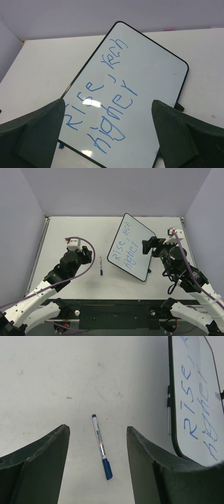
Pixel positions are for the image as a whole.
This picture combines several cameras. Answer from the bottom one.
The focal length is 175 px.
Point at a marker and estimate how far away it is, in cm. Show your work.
Location: (101, 447)
Endpoints: (93, 414), (110, 479)
Span in the image = sqrt((110 - 93)**2 + (479 - 414)**2) = 67 px
Physical span ~ 14.3 cm
Depth = focal length * physical span / span in the image = 175 * 14.3 / 67 = 37.4 cm
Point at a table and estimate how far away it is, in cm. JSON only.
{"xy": [13, 370], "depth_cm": 40.0}
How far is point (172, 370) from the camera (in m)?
0.269
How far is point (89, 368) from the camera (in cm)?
45.2
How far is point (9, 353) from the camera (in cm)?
41.6
